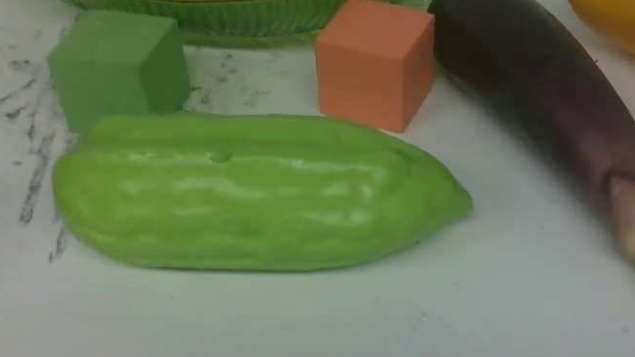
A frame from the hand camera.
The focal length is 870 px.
Question: Report the depth value at the point at (513, 138).
Answer: 33.6 cm.

Question: Estimate depth: the point at (603, 100).
Answer: 29.6 cm.

Question: Please tell me the depth of the point at (381, 184) as seen from the camera.
Answer: 26.5 cm.

Question: Give me the direct distance from the point at (381, 184) to the point at (513, 138).
Answer: 9.2 cm.

Question: Depth of the point at (609, 38) from the viewer?
Answer: 36.3 cm.

Question: How much further from the camera does the point at (67, 59) appear to be than the point at (308, 198)?
Answer: 6.3 cm.

Question: How far into the scene is the point at (340, 130), counting from the camera?
Answer: 27.6 cm.

